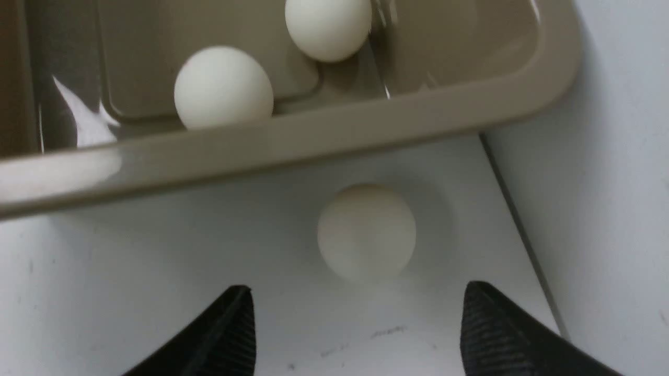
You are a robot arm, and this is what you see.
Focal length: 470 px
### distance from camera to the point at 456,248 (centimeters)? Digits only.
22.2

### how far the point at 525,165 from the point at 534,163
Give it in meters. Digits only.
0.006

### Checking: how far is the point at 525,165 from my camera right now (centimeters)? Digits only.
21.6

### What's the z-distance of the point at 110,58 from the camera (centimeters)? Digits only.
21.7

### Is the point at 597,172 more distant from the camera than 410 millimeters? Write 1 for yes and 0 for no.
0

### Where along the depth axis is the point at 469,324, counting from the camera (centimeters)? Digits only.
11.4

